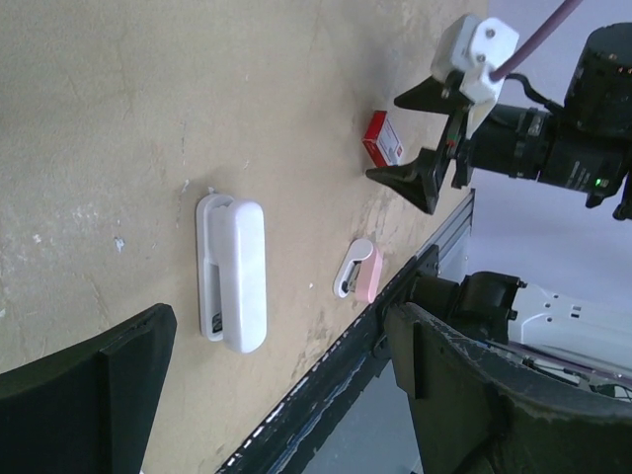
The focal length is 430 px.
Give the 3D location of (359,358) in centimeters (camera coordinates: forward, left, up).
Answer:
(53.5, -5.5, -15.4)

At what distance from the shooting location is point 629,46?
27.7 centimetres

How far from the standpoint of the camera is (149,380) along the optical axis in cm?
12.0

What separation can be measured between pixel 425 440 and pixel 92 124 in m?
0.203

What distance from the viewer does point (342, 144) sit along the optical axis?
407mm

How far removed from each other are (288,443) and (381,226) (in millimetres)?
264

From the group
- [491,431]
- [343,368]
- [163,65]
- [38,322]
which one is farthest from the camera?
[343,368]

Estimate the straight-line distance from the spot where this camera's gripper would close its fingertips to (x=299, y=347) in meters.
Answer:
0.284

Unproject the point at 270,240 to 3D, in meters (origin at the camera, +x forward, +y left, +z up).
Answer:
(0.346, 0.038, -0.003)

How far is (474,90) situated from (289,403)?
1.067ft

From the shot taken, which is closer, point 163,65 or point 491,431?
point 491,431

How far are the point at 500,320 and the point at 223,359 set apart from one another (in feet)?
1.148

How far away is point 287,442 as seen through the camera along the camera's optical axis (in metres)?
0.430

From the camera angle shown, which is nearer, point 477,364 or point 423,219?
point 477,364

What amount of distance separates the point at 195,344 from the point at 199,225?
3.49 inches

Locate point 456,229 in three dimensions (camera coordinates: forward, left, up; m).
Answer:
(0.789, -0.260, 0.013)

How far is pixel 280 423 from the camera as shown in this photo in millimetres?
414

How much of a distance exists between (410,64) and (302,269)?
27.9 centimetres

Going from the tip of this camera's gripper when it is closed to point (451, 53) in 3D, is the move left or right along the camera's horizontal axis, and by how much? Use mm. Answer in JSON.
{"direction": "right", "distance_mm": 100}

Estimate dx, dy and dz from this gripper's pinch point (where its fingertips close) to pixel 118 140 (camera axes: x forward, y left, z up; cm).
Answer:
(7.4, 9.4, 7.7)

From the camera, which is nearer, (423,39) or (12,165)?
(12,165)

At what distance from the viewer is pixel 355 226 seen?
46.2 centimetres

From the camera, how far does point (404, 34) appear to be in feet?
1.530

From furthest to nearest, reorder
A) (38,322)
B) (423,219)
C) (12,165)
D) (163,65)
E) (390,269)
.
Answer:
1. (423,219)
2. (390,269)
3. (163,65)
4. (38,322)
5. (12,165)

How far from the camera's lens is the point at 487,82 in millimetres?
281

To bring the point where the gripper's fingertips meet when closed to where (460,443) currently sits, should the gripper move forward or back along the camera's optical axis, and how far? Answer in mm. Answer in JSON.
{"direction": "back", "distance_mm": 58}

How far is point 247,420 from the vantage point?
1.220 ft
